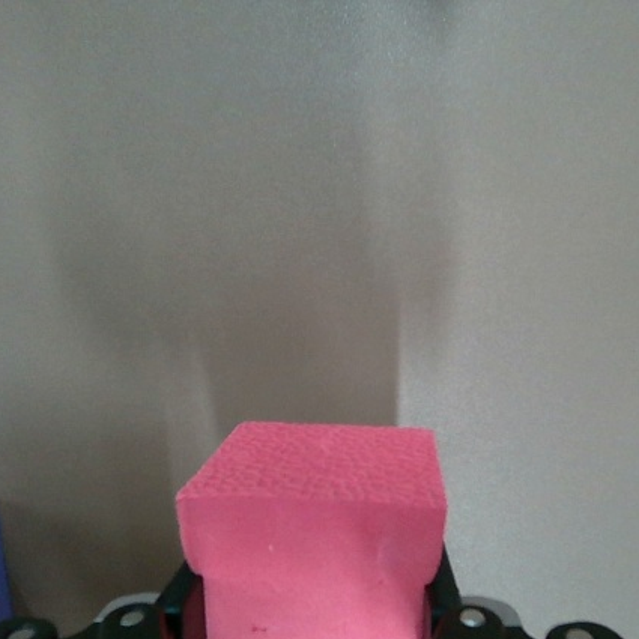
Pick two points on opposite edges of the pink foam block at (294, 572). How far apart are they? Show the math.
Real size ≈ 5.2 cm
Endpoints: (199, 572), (433, 572)
Size in pixels = 433 - 199 = 234 px
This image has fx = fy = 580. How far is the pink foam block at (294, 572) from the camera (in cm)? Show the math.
Depth = focal length · real size / size in pixels = 580 · 5.2 / 234 = 12.9 cm
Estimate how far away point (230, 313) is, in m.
0.220
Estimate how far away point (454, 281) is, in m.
0.218
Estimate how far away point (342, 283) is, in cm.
21.7
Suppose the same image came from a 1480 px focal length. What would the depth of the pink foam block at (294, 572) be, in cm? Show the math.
Depth = focal length · real size / size in pixels = 1480 · 5.2 / 234 = 32.9 cm
